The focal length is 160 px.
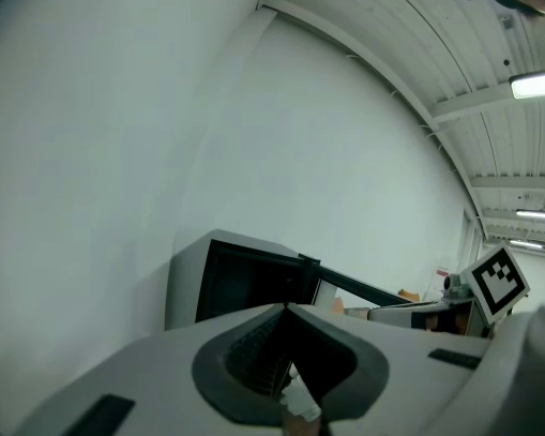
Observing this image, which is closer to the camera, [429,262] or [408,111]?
[408,111]

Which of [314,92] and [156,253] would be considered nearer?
[156,253]

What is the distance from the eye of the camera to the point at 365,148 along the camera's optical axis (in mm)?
1071

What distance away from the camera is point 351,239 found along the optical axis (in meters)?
1.06

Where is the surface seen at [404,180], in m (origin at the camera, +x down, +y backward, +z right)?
(-0.366, -1.230, 1.214)

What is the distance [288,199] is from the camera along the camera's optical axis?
91.0 centimetres

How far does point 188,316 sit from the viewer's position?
767mm

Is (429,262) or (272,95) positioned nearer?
(272,95)

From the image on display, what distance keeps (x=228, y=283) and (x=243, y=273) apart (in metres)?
0.09

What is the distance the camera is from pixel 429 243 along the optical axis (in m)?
1.46

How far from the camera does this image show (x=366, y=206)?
3.584 feet

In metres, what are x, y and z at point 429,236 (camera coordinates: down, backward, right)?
(0.193, -1.448, 1.879)

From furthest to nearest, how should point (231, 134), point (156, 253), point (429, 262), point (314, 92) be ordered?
point (429, 262) → point (314, 92) → point (231, 134) → point (156, 253)

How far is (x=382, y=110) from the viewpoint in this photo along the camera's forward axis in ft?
3.71

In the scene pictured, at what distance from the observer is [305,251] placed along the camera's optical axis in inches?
37.76

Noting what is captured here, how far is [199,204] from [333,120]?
1.00 m

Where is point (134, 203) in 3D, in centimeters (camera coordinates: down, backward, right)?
(-7.4, -60.3, -61.4)

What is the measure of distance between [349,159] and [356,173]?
109 millimetres

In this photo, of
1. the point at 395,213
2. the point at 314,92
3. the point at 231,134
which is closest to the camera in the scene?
the point at 231,134

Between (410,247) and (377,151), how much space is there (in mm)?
1032

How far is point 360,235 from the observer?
42.73 inches

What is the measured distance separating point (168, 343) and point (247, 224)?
802 mm

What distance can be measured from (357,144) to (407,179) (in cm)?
71.5
